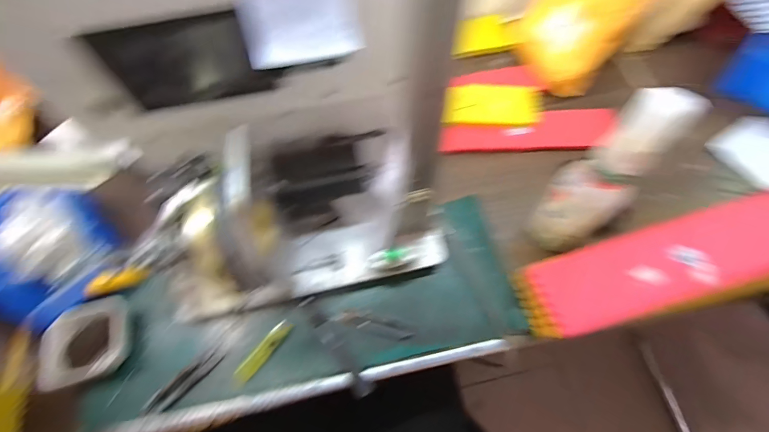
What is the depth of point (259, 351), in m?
0.440
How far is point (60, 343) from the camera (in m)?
0.427
